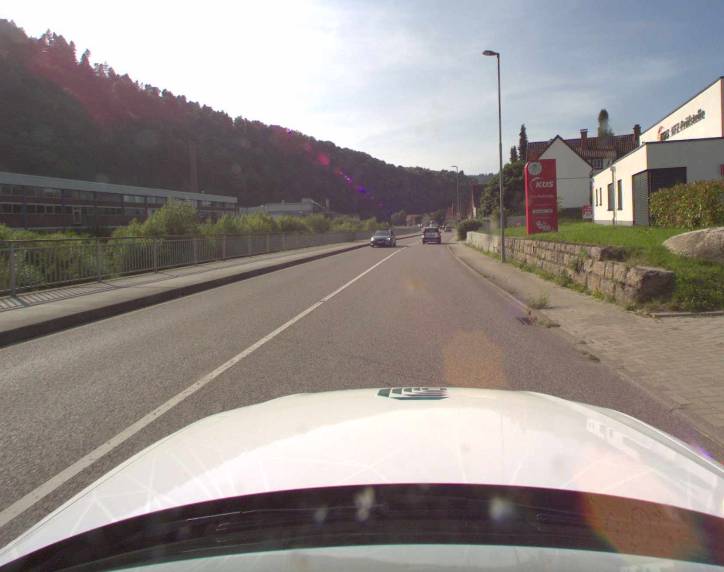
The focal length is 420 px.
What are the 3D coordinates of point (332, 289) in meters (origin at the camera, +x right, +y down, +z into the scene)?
(-0.68, 0.06, 11.06)

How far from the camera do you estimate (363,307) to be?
8473mm

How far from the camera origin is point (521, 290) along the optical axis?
944cm

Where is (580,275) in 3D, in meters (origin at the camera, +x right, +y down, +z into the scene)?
(4.74, -0.21, 8.70)

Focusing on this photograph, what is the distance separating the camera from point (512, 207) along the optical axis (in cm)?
4368

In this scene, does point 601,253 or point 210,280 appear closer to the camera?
point 601,253

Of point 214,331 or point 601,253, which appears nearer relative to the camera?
point 214,331

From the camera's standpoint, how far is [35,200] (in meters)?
64.9

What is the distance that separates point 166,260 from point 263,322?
9.85m

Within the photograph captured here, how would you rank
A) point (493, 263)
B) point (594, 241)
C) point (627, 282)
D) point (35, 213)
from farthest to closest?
point (35, 213) > point (493, 263) > point (594, 241) > point (627, 282)

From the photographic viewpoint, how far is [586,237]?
32.3ft

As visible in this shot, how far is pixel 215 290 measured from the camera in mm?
11823

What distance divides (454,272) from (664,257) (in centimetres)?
808

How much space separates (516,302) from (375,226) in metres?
51.5

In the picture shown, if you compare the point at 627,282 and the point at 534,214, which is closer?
the point at 627,282

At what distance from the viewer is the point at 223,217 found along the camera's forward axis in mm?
75476

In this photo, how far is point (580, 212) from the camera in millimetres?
39431

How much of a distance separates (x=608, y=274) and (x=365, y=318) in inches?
178

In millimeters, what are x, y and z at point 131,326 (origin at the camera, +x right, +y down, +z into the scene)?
(-3791, 618, 7691)

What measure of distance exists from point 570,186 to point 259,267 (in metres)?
36.1

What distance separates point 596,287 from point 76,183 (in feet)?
268

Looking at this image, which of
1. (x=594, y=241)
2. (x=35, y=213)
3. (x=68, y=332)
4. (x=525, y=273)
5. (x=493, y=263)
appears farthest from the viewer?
(x=35, y=213)

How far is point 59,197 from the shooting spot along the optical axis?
68.5 m
